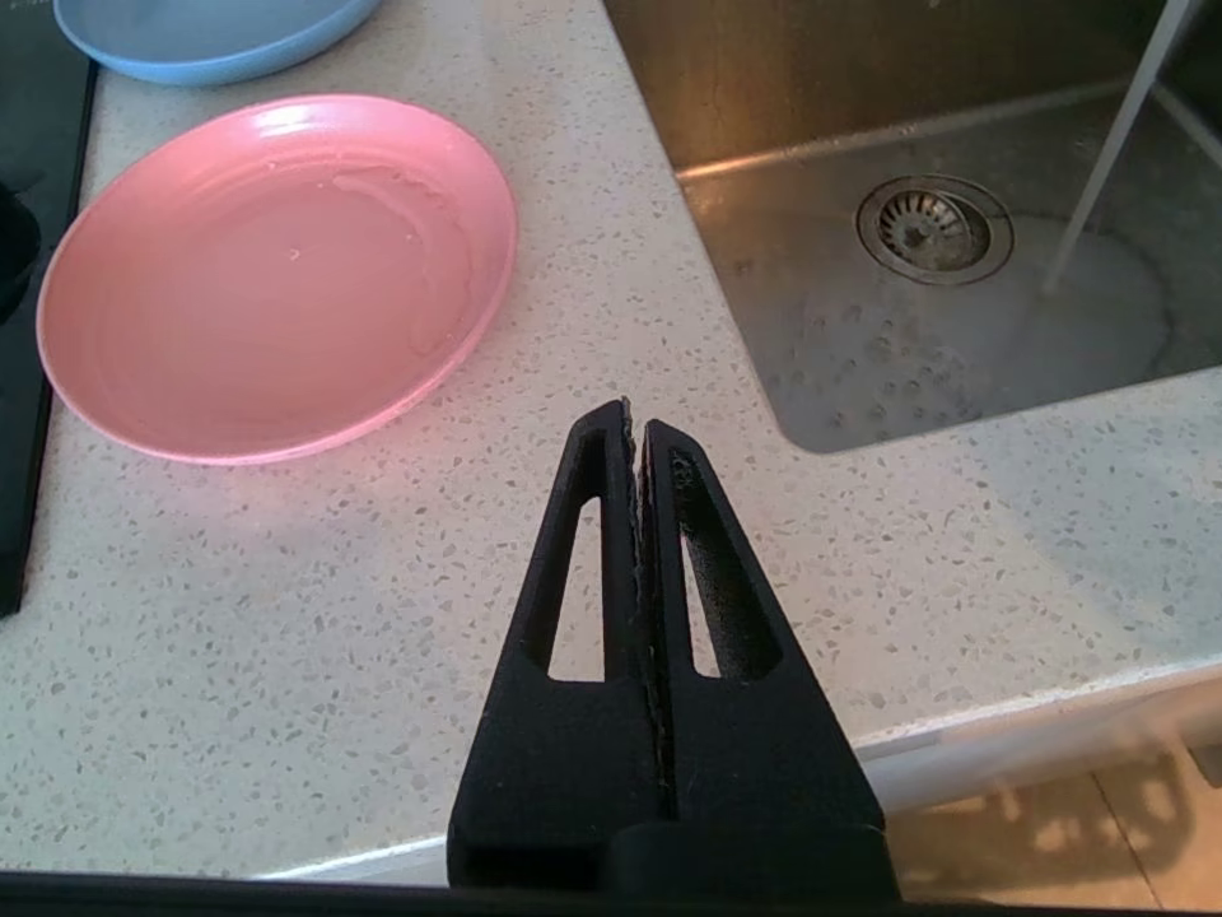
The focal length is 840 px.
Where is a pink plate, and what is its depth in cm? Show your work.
Pixel: (276, 274)
Opposite edges: (58, 392), (500, 171)
Size in pixels = √((500 − 58)² + (392 − 171)²) = 494 px
Real size ≈ 19.9 cm
Distance = focal length × real size ÷ size in pixels = 840 × 19.9 ÷ 494 = 33.8 cm
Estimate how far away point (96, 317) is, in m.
0.354
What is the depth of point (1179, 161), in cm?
62.8
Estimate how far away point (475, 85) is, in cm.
42.9
